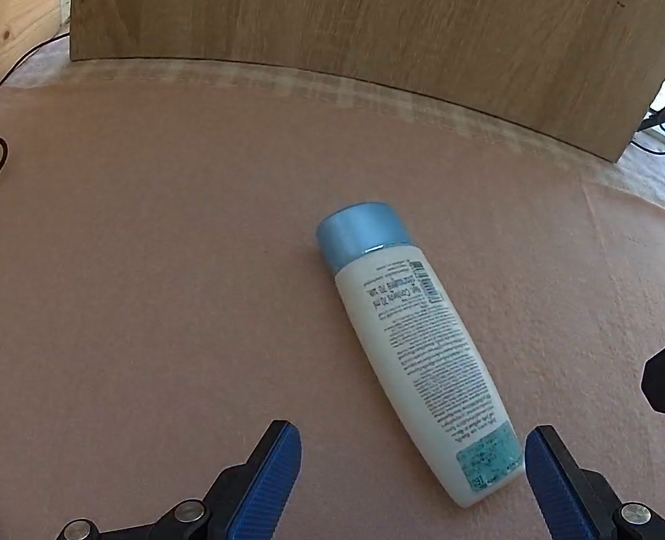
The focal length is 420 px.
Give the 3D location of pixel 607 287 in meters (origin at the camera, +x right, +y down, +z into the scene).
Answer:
(0.185, 0.008, 0.239)

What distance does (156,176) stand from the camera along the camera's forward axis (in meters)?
0.232

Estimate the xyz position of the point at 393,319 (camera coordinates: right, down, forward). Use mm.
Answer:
(25, 20, 169)

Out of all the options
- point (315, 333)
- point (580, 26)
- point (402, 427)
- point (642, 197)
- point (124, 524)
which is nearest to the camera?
point (124, 524)

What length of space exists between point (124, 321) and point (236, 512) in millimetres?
131

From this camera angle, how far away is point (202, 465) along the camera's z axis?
148 millimetres

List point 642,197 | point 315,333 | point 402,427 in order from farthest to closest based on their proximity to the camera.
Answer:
1. point 642,197
2. point 315,333
3. point 402,427

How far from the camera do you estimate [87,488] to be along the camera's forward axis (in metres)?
0.133

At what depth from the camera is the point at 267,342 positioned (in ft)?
0.603

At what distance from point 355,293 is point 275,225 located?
69mm

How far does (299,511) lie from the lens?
14.3 cm

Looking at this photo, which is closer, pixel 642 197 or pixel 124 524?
pixel 124 524

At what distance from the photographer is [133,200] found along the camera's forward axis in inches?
8.65

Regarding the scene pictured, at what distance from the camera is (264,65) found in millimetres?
322

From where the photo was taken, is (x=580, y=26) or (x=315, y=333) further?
(x=580, y=26)

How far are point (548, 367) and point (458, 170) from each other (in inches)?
5.93

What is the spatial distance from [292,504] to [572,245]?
0.795ft

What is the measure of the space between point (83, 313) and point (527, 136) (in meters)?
0.360

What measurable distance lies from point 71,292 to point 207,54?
0.769 ft

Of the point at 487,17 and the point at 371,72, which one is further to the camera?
the point at 371,72

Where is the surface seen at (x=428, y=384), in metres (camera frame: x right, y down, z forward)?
(0.037, 0.045, 0.156)

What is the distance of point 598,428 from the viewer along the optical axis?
178mm

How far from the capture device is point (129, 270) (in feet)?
0.637
